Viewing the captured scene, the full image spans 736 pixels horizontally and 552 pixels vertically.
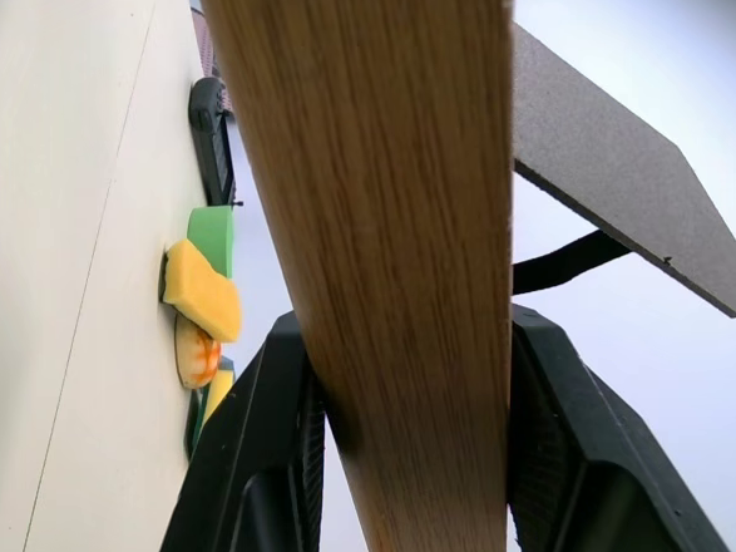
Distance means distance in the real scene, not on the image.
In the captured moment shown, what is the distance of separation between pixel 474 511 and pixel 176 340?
1.320 ft

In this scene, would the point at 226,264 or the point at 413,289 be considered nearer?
the point at 413,289

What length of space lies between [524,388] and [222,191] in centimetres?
60.0

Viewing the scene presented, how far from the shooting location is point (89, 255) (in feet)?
0.922

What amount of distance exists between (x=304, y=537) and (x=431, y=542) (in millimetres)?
36

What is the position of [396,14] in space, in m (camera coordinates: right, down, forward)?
(0.003, -0.027, 0.050)

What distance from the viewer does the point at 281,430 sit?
2.37 inches

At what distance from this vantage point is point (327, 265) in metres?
0.060

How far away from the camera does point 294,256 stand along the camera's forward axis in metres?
0.060

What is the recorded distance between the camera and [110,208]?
318 millimetres

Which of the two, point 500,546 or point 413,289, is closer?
point 413,289

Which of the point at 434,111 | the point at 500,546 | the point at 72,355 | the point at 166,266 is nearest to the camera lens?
the point at 434,111

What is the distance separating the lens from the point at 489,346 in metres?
0.063

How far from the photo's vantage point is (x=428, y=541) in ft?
0.294

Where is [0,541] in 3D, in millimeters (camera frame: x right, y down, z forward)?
(-143, 103, 187)

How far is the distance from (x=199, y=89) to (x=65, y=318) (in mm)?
379

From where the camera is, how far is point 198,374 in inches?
17.48

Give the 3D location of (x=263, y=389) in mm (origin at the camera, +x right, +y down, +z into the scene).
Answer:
(-14, 15, 66)

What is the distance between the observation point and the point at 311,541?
0.065 meters

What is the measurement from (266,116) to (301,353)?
3.4 centimetres

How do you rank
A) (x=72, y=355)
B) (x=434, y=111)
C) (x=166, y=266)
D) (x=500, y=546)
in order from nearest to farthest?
(x=434, y=111) → (x=500, y=546) → (x=72, y=355) → (x=166, y=266)
